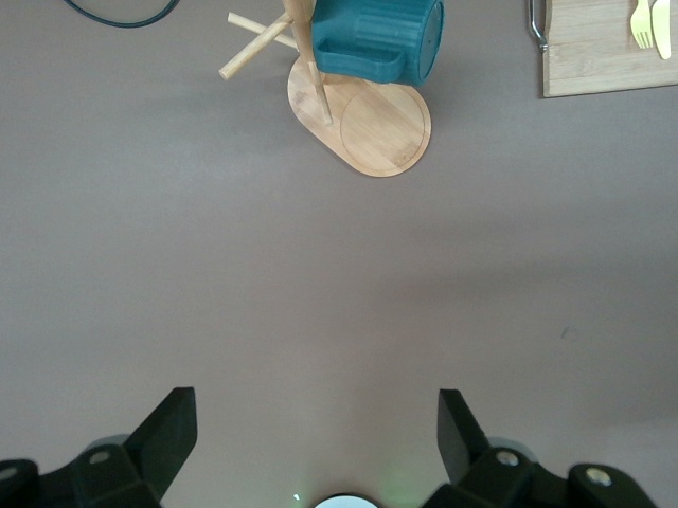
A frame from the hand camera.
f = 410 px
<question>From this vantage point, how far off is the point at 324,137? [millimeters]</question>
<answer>approx. 587 mm</answer>
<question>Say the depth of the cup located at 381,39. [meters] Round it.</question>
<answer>approx. 0.33 m</answer>
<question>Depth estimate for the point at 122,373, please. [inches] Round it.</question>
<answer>approx. 26 in</answer>
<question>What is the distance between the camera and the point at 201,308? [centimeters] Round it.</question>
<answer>approx. 64 cm</answer>
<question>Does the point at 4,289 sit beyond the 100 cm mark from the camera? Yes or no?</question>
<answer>no</answer>
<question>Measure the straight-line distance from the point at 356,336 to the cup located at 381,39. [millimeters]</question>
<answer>approx. 434 mm</answer>
